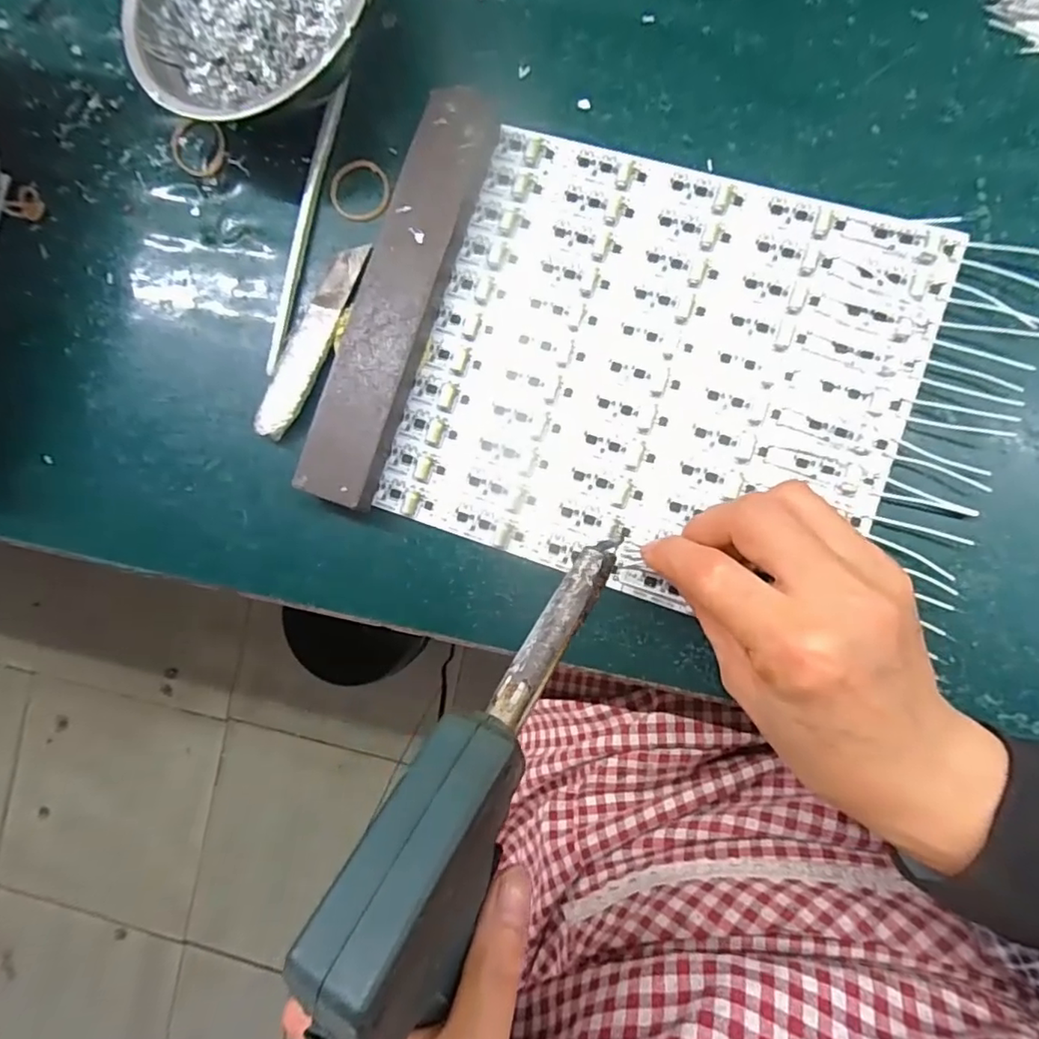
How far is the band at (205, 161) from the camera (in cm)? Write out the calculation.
Edges: (198, 122), (198, 179)
Physical size ≈ 3.0 cm
Size in the image = 179 - 122 = 57 px
Focal length ≈ 590 px
Distance from the camera = focal length · physical size / size in the image = 590 · 3.0 / 57 = 31.1 cm
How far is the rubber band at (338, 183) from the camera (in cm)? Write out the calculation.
Edges: (360, 158), (360, 223)
Physical size ≈ 3.2 cm
Size in the image = 223 - 158 = 65 px
Distance from the camera = focal length · physical size / size in the image = 590 · 3.2 / 65 = 29.0 cm
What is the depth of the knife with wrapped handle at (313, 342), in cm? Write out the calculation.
Edges: (353, 247), (266, 438)
Physical size ≈ 10.3 cm
Size in the image = √((353 - 266)² + (438 - 247)²) = 210 px
Distance from the camera = focal length · physical size / size in the image = 590 · 10.3 / 210 = 28.9 cm
